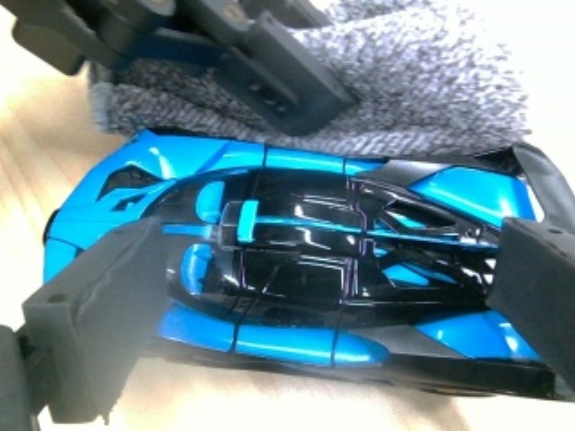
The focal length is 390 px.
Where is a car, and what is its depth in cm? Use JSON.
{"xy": [329, 255], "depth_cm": 9.4}
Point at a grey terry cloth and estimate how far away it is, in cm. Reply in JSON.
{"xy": [412, 56], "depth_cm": 10.9}
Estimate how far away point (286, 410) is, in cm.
10.9
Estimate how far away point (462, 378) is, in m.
0.088
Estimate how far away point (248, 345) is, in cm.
9.4
